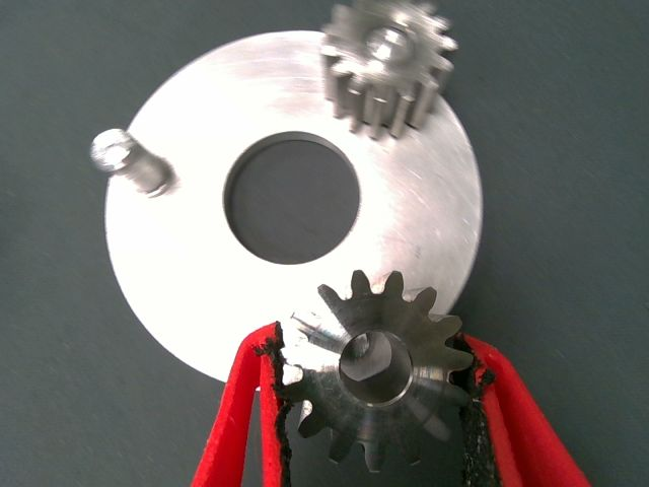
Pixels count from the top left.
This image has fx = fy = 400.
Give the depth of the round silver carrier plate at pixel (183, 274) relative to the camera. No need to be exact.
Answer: about 0.13 m
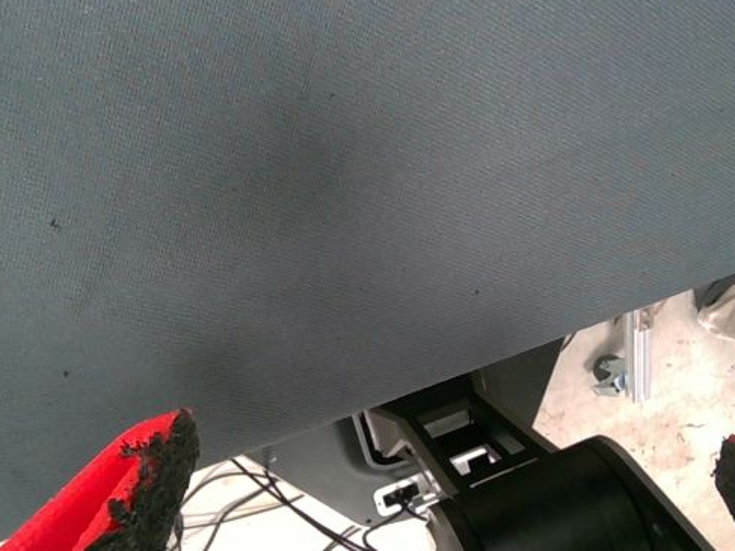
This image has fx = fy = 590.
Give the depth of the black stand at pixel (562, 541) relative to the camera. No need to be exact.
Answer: about 0.43 m
